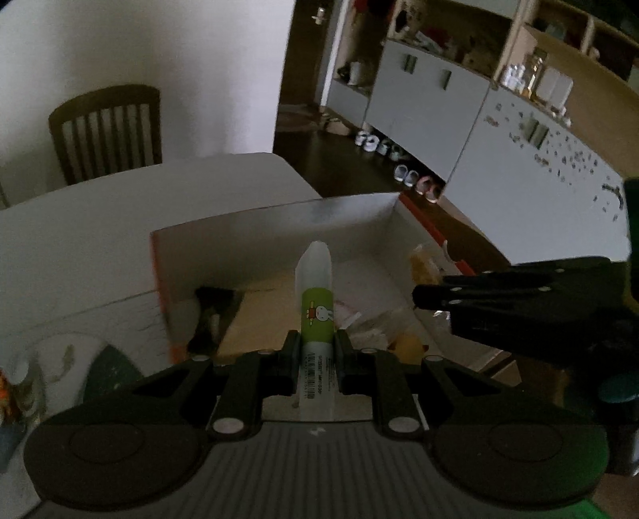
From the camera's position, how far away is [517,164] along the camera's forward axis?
135.6 centimetres

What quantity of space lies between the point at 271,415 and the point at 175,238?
0.586ft

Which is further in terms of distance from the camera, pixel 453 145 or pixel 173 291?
pixel 453 145

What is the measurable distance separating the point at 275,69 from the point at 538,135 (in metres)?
1.383

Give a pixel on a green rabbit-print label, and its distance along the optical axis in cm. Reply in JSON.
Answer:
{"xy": [316, 304], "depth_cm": 16.2}

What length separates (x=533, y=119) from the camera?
1.164 meters

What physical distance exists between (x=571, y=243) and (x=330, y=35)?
8.728ft

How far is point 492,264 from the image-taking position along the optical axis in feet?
1.416

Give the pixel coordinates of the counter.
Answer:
(16, 391)

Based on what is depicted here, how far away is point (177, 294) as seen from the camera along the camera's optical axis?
0.299 meters

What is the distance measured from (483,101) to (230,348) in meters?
1.905

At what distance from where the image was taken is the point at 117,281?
31.2cm

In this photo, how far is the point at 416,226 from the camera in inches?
12.93

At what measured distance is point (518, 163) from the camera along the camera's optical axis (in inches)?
53.05

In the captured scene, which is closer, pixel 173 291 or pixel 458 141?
pixel 173 291

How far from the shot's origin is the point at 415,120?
1914 millimetres

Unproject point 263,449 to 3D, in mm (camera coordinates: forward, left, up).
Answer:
(50, 10, -36)

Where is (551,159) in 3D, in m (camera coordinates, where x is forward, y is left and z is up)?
(1.154, -1.255, 0.572)

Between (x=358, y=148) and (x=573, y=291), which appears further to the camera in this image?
(x=358, y=148)
